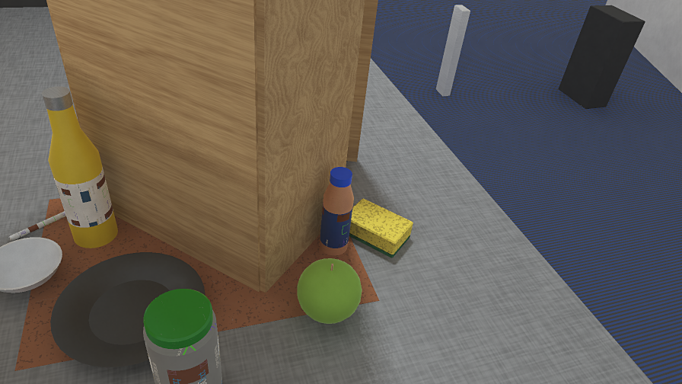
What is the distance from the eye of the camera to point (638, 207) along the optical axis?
97.65 inches

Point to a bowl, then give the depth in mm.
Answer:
(27,264), 688 mm

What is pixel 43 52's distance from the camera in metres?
1.198

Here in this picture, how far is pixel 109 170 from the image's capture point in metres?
0.721

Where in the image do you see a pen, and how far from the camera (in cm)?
(37, 226), 74.1 cm

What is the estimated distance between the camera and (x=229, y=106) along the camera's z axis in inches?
21.02

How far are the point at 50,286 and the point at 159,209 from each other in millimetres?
168

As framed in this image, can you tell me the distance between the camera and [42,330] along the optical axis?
2.015ft

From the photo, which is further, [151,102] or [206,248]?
[206,248]

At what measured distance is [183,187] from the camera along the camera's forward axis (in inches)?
25.68

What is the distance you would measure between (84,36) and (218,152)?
0.211 meters

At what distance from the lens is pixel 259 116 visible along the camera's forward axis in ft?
1.721

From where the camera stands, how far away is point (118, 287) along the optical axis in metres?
0.670

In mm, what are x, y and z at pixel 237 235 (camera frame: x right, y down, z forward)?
(-132, 56, 647)

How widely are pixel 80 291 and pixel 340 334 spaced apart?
1.107 ft

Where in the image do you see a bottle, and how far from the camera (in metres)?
(78,174), 0.649 metres

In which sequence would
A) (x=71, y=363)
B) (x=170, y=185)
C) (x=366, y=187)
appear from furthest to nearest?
(x=366, y=187) > (x=170, y=185) > (x=71, y=363)

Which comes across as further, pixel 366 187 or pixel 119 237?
pixel 366 187

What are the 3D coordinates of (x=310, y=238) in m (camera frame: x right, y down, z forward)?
(-0.046, 0.070, 0.762)

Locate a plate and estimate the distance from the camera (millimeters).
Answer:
(116, 307), 645 millimeters

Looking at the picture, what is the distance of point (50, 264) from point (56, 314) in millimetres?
102
